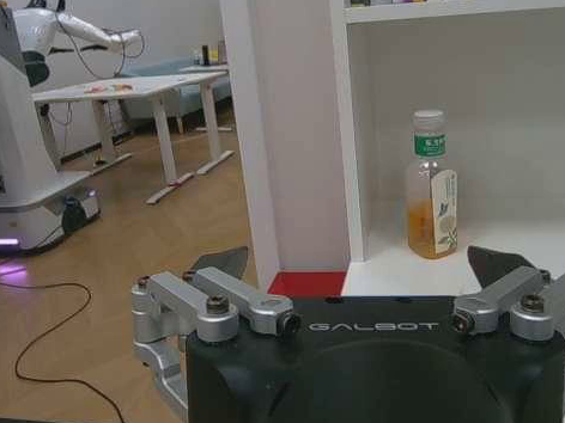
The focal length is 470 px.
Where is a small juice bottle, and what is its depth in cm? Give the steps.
Position in the image: (430, 182)
Edge pixels: (431, 110), (431, 258)
Span in the image = 258 - 110 = 148 px
Actual span ≈ 20.1 cm
Depth = focal length · actual span / span in the image = 470 · 20.1 / 148 = 63.8 cm
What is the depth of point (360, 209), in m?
0.630
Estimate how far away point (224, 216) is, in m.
2.734
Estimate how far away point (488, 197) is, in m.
0.824
